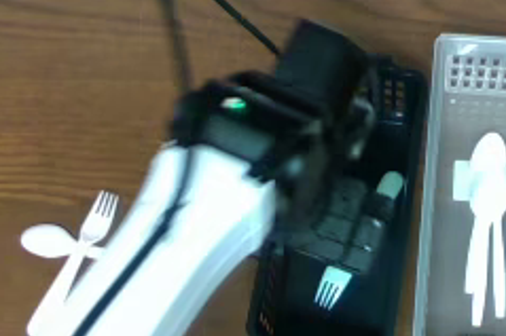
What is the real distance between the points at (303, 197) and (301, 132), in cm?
4.8
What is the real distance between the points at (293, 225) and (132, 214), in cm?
17.9
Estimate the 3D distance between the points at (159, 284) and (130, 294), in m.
0.015
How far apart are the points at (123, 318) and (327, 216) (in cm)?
27.2
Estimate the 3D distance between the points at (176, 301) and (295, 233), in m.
0.214
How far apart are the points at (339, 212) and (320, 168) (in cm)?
12.6
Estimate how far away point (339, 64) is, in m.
0.619
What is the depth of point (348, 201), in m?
0.714
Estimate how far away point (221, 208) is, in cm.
50.3
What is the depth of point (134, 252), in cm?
48.1
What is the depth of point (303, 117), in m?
0.544
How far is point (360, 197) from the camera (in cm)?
71.3
